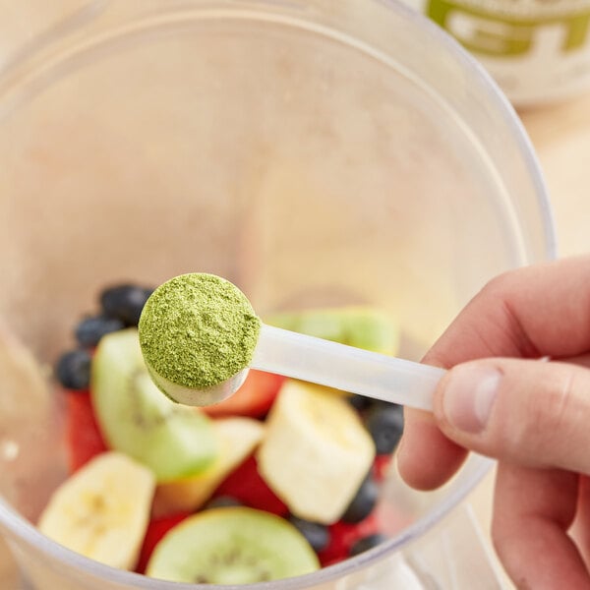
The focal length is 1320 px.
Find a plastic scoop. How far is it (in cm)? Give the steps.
Position in the image: (317, 370)
Edge pixels: (148, 364), (443, 373)
Apparent span = sqrt((443 - 148)^2 + (373 - 364)^2) = 295 px
Actual span ≈ 7.4 cm
Depth = focal length * actual span / apparent span = 1320 * 7.4 / 295 = 33.1 cm
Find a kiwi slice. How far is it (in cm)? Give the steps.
Position in the image: (232, 550)
Edge pixels: (153, 552), (309, 546)
Apparent span = sqrt((309 - 153)^2 + (552 - 546)^2) = 156 px
Actual span ≈ 5.0 cm
Depth = focal length * actual span / apparent span = 1320 * 5.0 / 156 = 42.3 cm
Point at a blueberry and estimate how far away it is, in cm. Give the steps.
Position in the image: (125, 302)
Edge pixels: (100, 304), (147, 300)
Apparent span = sqrt((147 - 100)^2 + (304 - 300)^2) = 47 px
Actual span ≈ 1.6 cm
Depth = focal length * actual span / apparent span = 1320 * 1.6 / 47 = 44.9 cm
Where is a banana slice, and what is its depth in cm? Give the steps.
Position in the image: (314, 451)
Edge pixels: (303, 383), (326, 523)
Apparent span = sqrt((326 - 303)^2 + (523 - 383)^2) = 142 px
Actual span ≈ 4.8 cm
Depth = focal length * actual span / apparent span = 1320 * 4.8 / 142 = 44.6 cm
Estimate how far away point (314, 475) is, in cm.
43.7
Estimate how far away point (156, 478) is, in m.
0.441
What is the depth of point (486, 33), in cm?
45.2
